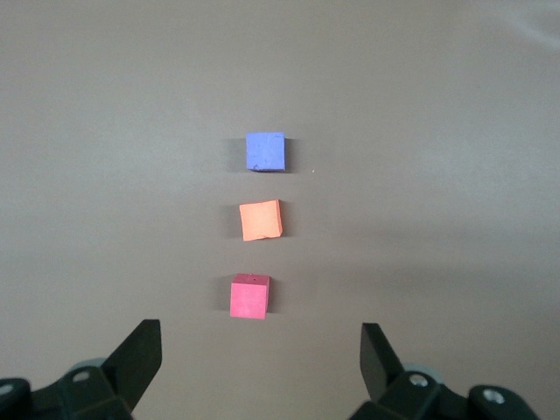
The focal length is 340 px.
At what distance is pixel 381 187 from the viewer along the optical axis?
603 millimetres

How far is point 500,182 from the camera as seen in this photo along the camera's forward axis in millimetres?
596

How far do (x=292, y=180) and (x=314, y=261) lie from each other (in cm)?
15.1

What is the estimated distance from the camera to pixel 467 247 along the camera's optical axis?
23.91 inches

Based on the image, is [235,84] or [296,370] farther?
[296,370]

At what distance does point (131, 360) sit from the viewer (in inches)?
4.81

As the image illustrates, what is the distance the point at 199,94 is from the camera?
1.963 ft

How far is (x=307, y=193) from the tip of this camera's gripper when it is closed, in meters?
0.457

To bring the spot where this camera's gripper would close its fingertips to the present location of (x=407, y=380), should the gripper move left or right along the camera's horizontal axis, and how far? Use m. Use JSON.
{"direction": "right", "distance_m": 0.049}

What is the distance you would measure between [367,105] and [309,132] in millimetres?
111

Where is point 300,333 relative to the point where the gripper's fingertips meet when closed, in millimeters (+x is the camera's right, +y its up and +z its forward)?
(43, -161, 465)

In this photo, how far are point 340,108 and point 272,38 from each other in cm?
16.9

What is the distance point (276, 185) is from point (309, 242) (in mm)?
118

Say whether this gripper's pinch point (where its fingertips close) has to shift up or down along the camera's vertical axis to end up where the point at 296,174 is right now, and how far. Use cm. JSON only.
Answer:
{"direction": "up", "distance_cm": 13.2}

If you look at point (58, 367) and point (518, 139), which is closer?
point (518, 139)

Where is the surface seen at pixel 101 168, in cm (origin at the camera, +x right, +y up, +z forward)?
(-33.0, 8.3, 61.4)

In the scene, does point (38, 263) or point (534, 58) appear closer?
point (534, 58)

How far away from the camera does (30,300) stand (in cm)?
63.9

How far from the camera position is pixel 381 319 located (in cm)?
62.3

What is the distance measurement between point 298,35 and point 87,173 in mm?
453

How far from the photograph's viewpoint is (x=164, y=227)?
62.0 centimetres

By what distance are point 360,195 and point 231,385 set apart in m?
0.431

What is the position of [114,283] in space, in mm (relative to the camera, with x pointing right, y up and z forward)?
(-316, -132, 632)

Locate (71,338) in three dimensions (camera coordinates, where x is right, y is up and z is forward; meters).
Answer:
(-0.405, -0.238, 0.643)

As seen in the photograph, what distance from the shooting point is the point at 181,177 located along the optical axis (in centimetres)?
61.1
